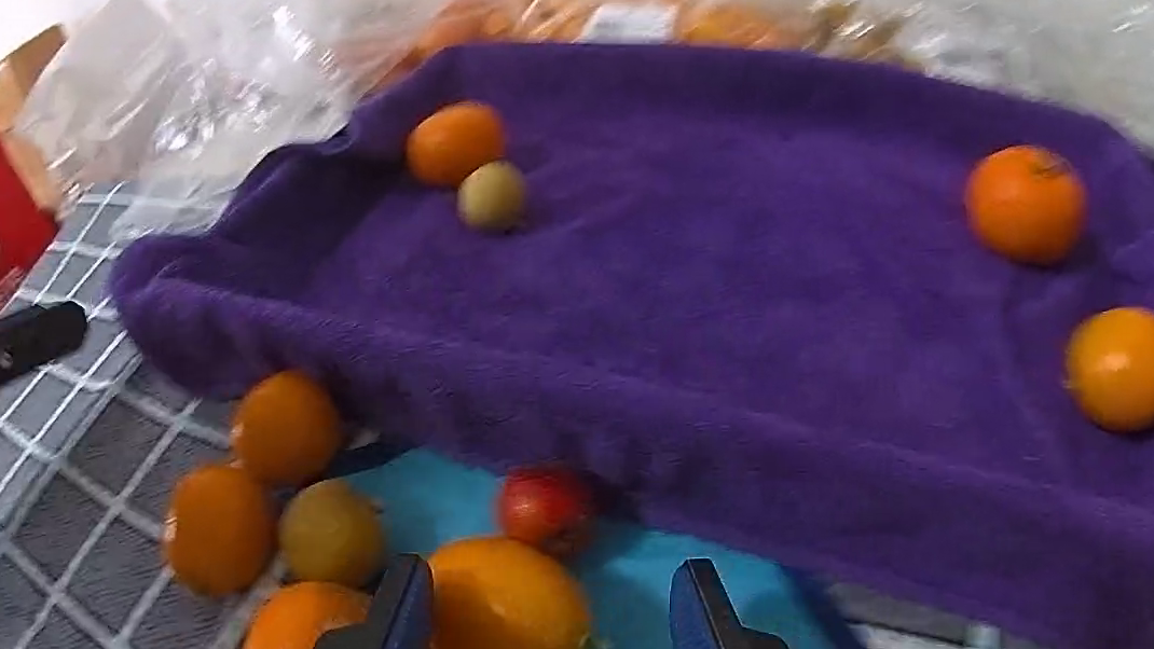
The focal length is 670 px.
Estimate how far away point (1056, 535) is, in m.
0.098
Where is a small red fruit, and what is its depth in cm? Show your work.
Pixel: (548, 501)
Endpoints: (501, 488), (590, 524)
Size in pixels = √((590 - 501)² + (524 - 488)²) = 96 px
True size ≈ 2.1 cm
Distance from the camera = focal length · true size / size in pixels = 670 · 2.1 / 96 = 14.7 cm
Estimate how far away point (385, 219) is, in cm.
26.3
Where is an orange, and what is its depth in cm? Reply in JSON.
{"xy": [1021, 195], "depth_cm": 16.6}
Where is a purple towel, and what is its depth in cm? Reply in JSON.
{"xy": [745, 307], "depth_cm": 19.2}
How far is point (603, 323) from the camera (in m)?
0.197
